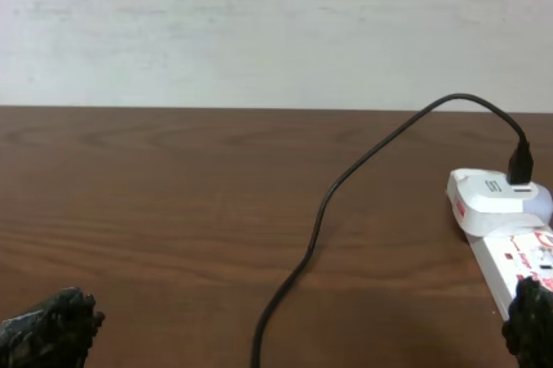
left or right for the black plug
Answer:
right
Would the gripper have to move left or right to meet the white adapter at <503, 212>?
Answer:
right
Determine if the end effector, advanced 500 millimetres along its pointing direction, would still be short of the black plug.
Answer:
no
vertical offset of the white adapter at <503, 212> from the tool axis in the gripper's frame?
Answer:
down: 89 millimetres
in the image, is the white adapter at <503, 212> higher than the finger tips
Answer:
yes
